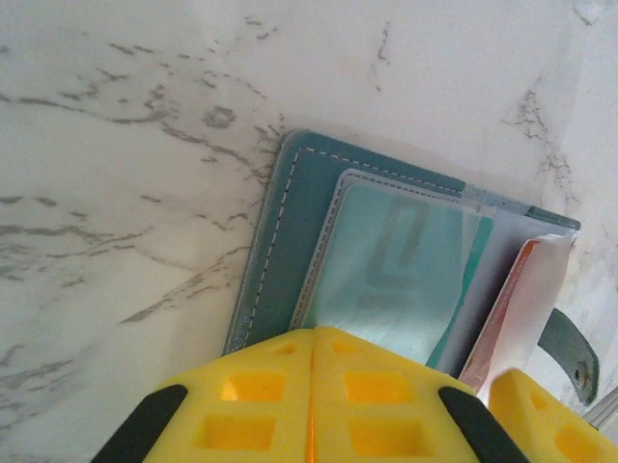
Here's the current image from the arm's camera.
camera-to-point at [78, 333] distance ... 7 cm
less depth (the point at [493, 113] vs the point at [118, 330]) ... The point at [118, 330]
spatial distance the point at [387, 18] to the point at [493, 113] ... 6 cm
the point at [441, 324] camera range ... 13 cm
